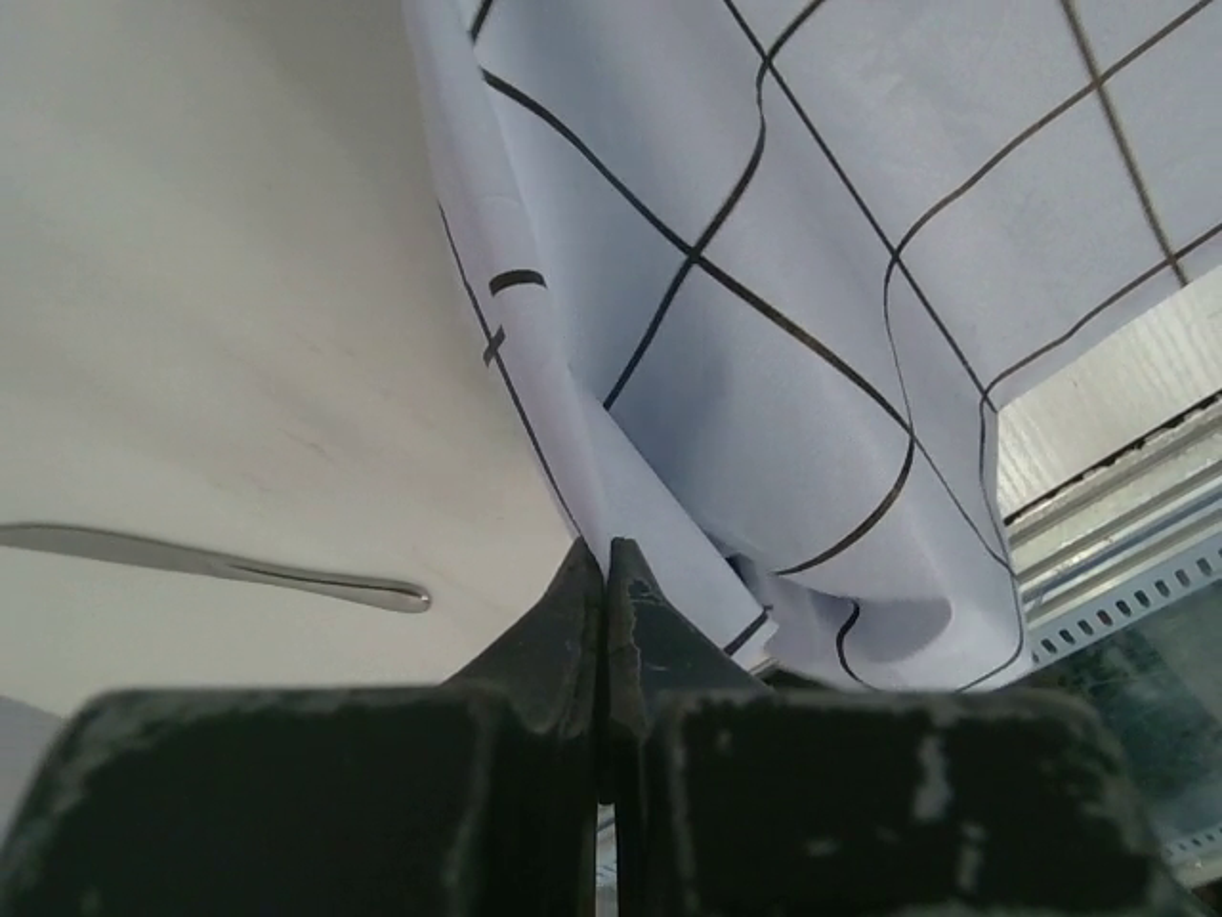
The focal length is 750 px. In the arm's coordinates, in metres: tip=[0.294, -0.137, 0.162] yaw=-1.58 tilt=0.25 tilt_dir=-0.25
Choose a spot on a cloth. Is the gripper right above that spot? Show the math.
Cloth: pixel (770, 239)
Where the gripper would land: (584, 272)
Gap right in the image ≈ 0.057 m
Gap up in the image ≈ 0.023 m
Image right, in the arm's axes = (cos(yaw), sin(yaw)) = (cos(-1.58), sin(-1.58)) = (-0.009, -1.000)
Image up, in the arm's axes = (-sin(yaw), cos(yaw)) = (1.000, -0.009)
Move = gap right × image right + gap up × image up = 0.057 × (-0.009, -1.000) + 0.023 × (1.000, -0.009) = (0.022, -0.057) m
New position = tip + move = (0.294, -0.137) + (0.022, -0.057) = (0.316, -0.194) m
Distance to move = √(0.022² + (-0.057)²) = 0.061 m
Lined up (within 0.02 m)? 0.061 ≥ 0.02, so no
